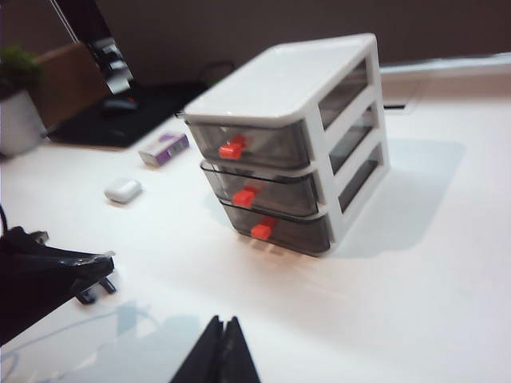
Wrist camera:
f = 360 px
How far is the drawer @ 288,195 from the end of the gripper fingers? 0.234 meters
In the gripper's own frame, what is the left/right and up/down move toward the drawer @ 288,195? right 0.030 meters / down 0.093 meters
